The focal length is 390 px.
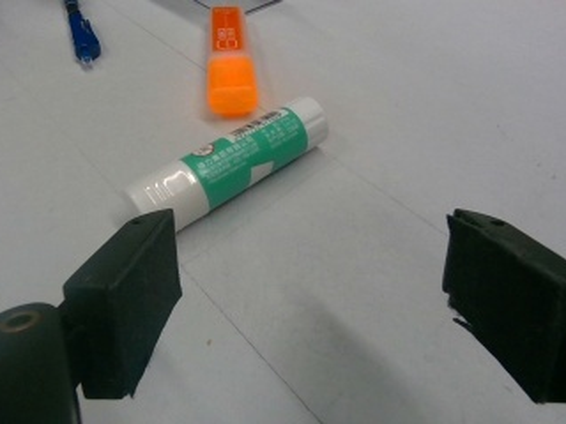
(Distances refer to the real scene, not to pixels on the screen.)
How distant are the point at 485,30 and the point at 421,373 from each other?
26.3cm

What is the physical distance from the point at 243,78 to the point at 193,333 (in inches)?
5.22

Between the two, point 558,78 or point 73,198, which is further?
point 558,78

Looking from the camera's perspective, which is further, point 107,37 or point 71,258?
point 107,37

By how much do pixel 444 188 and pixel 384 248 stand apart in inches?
1.93

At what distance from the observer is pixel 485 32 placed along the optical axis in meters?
0.281

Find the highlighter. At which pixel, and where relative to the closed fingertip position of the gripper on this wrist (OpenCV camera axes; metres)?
(229,66), offset (-0.037, -0.087, 0.100)

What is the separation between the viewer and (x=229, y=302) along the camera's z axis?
0.145 m

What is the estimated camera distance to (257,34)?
27.1 centimetres

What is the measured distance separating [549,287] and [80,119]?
0.223 m

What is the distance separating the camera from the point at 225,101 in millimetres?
200

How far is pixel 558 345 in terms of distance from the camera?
66mm

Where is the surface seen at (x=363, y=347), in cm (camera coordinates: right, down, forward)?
(2.8, 4.8, 13.6)

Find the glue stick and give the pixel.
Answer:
(229,159)

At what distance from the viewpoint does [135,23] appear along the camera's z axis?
0.917 feet

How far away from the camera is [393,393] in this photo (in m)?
0.127

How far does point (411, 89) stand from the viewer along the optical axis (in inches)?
9.24

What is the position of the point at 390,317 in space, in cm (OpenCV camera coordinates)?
(4.0, 3.9, 14.4)

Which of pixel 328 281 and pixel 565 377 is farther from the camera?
pixel 328 281
